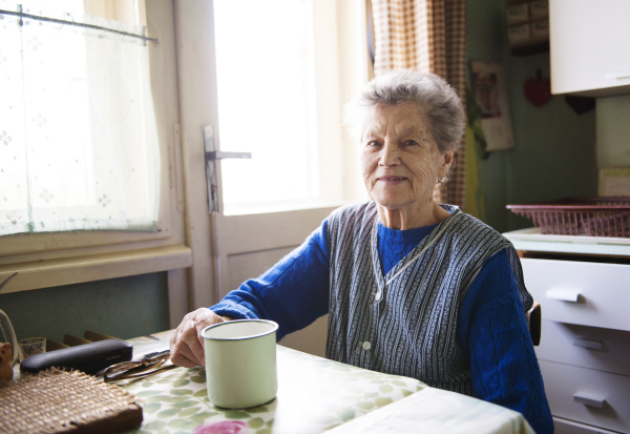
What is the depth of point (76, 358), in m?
0.831
